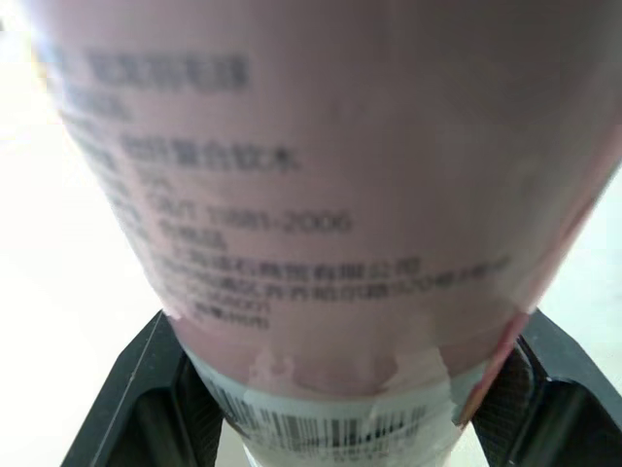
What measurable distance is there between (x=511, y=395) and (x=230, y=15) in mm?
68

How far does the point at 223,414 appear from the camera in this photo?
0.07m

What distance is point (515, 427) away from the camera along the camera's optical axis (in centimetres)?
6.3

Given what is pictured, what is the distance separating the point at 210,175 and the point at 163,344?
0.04 m

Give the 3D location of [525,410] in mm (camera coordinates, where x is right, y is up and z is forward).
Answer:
(34, -28, 61)

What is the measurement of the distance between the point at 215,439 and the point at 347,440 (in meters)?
0.03

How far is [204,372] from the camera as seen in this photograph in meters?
0.06

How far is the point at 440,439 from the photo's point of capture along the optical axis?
0.219 feet

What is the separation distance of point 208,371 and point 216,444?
23 mm

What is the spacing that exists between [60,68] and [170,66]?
1.5 cm

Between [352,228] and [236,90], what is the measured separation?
0.69 inches

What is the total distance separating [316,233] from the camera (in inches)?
1.62

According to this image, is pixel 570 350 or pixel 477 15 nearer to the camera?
pixel 477 15

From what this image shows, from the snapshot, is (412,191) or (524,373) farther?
(524,373)

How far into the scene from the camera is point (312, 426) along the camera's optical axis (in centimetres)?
5.6

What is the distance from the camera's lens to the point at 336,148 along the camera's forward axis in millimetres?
36

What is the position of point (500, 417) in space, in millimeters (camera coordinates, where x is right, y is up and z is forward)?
(33, -32, 66)

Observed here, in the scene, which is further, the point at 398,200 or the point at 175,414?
the point at 175,414

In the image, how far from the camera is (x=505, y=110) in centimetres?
3.6

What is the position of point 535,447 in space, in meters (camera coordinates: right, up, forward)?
(0.036, -0.035, 0.061)

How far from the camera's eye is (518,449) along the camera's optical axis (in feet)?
0.21
